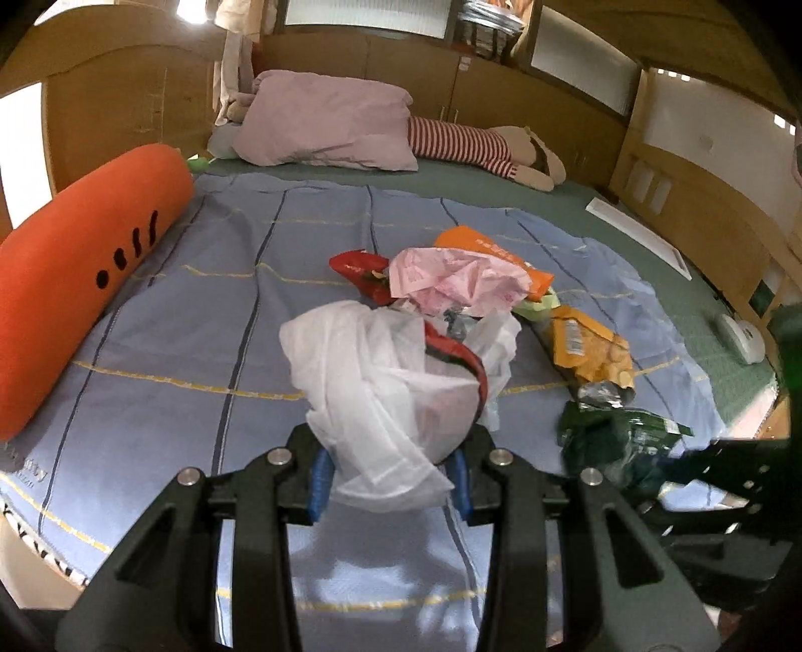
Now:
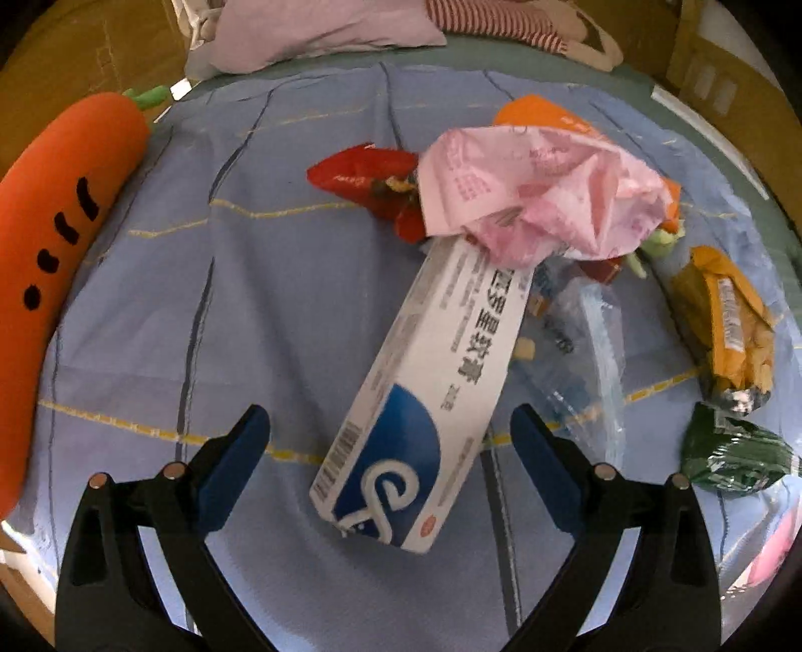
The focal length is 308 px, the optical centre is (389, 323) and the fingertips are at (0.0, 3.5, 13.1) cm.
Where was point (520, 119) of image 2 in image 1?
[448, 242]
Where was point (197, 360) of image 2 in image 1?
[247, 352]
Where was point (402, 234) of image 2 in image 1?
[377, 299]
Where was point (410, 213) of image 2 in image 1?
[383, 290]
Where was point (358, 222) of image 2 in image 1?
[351, 293]
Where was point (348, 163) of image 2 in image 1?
[352, 259]
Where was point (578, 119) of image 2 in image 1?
[487, 240]
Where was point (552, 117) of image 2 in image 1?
[469, 240]
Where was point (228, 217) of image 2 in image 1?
[270, 276]
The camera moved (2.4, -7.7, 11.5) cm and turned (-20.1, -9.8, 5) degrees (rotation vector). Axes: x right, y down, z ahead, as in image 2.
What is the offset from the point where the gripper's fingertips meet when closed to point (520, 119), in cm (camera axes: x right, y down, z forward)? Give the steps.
Same point in image 1: (448, 242)
Lens distortion: too large to triangulate
Depth by eye: about 15.9 cm
Right of the camera: about 8.8 cm
Down from the camera: about -13.7 cm
Offset = (right, down, depth) - fingertips = (8.8, -13.7, 15.9) - (0.0, 3.5, 13.1) = (8.8, -17.2, 2.8) cm
Between the fingers? no
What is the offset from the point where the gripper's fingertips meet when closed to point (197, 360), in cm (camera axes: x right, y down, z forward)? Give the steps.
Same point in image 1: (247, 352)
Lens distortion: significant, but it mostly cancels in the depth
With the camera's turn undone = (247, 352) rotated by (20.1, 9.8, -5) degrees = (303, 253)
Parallax in y = 253 - 360 = -107 px
Pixels from centre = 253 - 323 = -70 px
Depth = (focal length * move down - pixels from centre * move ahead) / parallax = (308 * (-7.7) - (-70) * 11.5) / (-107) = (-2371.6 - (-805)) / (-107) = -1566.6 / (-107) = 14.6 cm
Right of the camera: about -10.6 cm
Down from the camera: about 2.0 cm
Offset = (right, down, depth) - fingertips = (-10.6, 2.0, 14.6) - (0.0, 3.5, 13.1) = (-10.6, -1.5, 1.5) cm
Between the fingers? no
